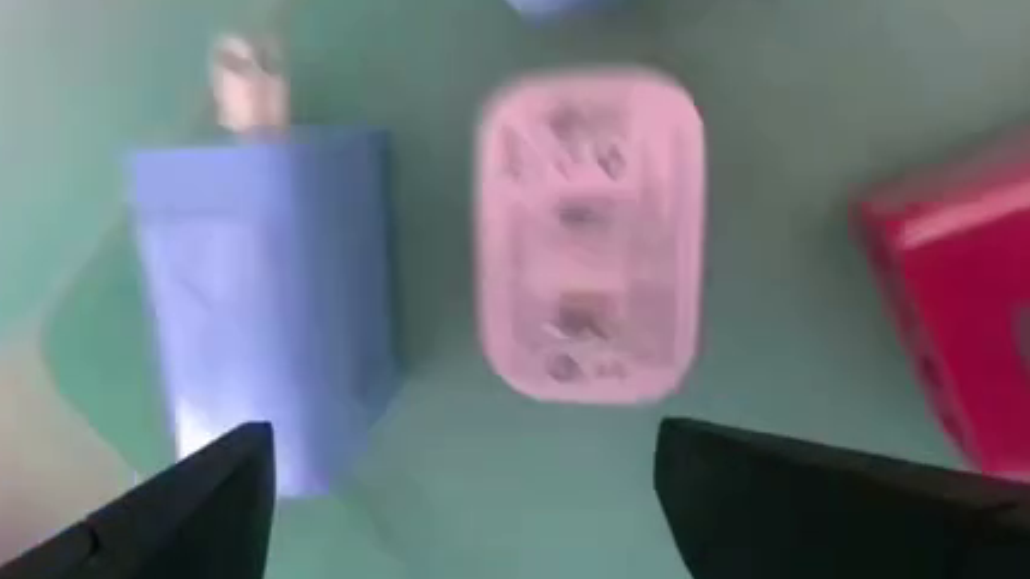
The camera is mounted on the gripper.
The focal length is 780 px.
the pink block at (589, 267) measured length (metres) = 0.042
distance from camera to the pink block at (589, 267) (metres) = 0.098
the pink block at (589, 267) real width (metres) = 0.028
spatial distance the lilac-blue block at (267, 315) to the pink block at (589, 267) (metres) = 0.048
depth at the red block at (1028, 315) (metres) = 0.102
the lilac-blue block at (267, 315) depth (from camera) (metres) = 0.116
